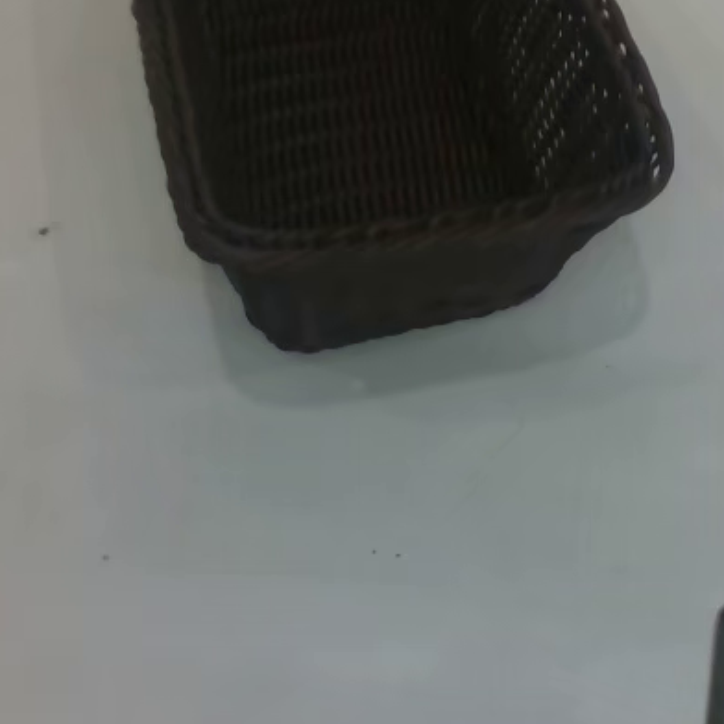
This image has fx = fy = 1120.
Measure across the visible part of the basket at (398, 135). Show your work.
Actual size ≈ 19.8 cm
Edge pixels: (167, 163), (649, 75)
Size in pixels = sqrt((649 - 167)^2 + (163 - 75)^2) = 490 px
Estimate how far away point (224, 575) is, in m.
0.456
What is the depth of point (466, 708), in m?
0.433
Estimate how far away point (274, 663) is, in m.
0.439
